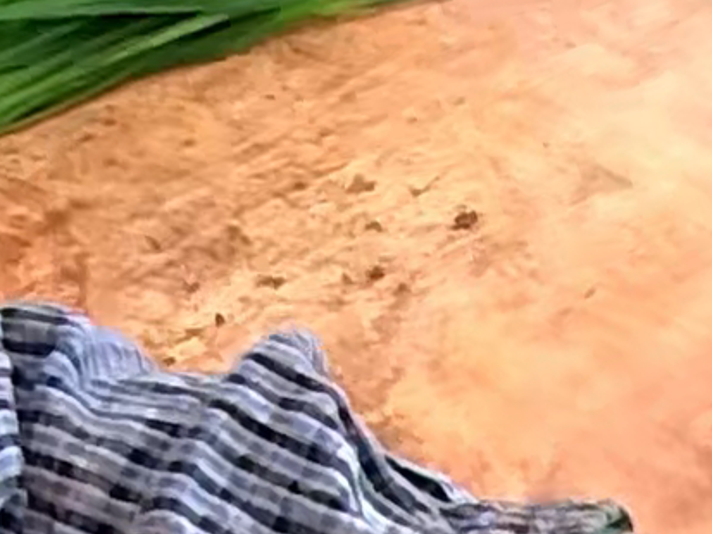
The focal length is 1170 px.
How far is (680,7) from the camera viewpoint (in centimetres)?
52.2

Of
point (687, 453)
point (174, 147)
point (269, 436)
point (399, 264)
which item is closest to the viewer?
point (269, 436)

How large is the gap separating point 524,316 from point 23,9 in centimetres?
26.9

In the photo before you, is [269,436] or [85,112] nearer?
[269,436]

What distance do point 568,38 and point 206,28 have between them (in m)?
0.16

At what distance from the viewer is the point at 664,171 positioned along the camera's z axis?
44.8cm

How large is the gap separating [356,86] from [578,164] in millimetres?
108

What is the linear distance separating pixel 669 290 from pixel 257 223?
159 millimetres

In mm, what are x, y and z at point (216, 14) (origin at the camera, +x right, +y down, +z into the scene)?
(-63, -115, 530)

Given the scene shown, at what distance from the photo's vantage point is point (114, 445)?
0.801 feet

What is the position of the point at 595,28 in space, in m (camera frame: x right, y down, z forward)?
(0.107, -0.106, 0.513)

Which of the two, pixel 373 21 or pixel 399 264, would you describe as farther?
pixel 373 21

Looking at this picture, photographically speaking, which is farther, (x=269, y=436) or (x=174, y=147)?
(x=174, y=147)

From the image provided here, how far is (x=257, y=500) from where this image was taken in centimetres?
23.1

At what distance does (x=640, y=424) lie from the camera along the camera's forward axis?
1.214ft

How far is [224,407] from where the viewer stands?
0.24 m

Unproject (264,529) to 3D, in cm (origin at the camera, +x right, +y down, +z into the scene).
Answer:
(-1.7, 4.9, 22.8)

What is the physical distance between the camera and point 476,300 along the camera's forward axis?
0.42 metres

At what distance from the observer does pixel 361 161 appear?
477mm

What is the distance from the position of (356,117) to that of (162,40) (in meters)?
0.10

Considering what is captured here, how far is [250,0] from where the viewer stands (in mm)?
532

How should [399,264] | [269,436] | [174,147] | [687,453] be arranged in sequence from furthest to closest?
[174,147], [399,264], [687,453], [269,436]
